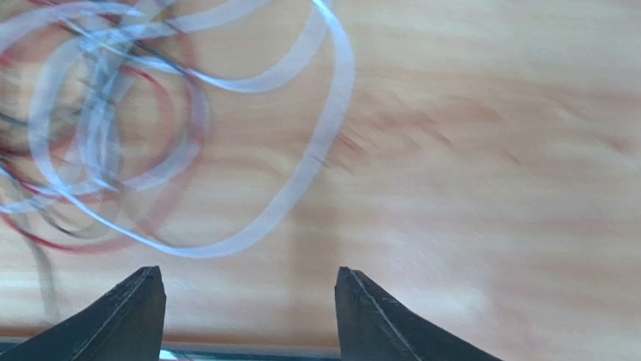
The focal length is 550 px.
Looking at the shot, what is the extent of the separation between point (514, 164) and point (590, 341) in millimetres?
85

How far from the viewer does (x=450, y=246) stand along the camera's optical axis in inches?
9.89

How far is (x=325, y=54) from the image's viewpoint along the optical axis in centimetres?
25.3

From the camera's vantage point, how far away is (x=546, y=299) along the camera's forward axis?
0.823 feet

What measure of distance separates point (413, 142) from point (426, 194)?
0.93 inches

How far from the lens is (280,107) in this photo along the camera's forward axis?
0.252 metres

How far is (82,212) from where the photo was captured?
0.817ft

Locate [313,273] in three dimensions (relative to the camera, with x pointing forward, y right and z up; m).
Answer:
(0.250, -0.004, -0.043)

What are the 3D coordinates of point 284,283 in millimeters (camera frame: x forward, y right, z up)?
(249, -17, -48)

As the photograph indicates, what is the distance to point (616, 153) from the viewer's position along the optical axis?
253mm

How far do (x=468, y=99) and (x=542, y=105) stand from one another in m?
0.032

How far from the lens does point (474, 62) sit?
254 mm

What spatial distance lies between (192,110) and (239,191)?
0.044m

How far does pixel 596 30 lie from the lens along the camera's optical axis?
0.837 ft

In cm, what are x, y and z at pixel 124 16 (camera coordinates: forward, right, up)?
(25.2, -9.3, 7.7)

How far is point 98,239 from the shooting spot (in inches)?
9.80

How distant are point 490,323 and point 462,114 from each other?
0.094m

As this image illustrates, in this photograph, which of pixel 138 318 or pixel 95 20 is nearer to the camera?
pixel 138 318

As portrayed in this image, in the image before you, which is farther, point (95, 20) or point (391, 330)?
point (95, 20)

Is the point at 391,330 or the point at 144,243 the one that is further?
the point at 144,243

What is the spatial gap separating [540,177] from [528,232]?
0.080ft
